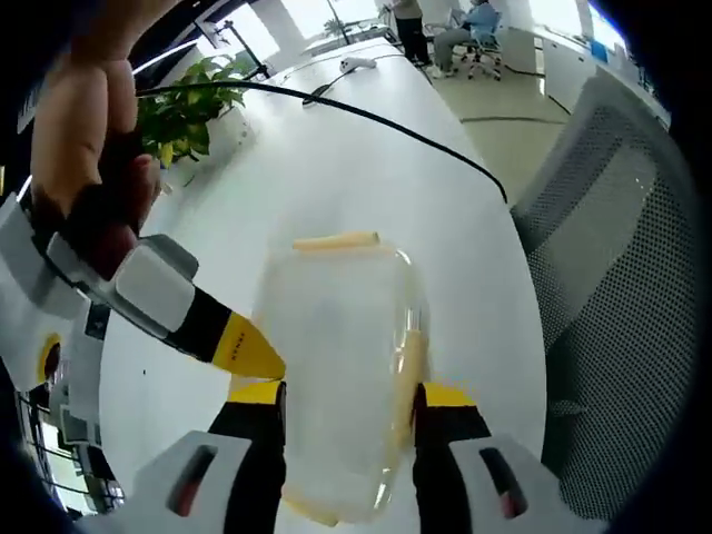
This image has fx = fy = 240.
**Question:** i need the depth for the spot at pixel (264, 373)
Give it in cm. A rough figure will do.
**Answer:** 10 cm.

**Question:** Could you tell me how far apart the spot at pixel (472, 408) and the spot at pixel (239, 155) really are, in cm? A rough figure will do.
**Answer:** 66 cm.

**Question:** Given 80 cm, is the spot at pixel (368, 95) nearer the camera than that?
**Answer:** Yes.

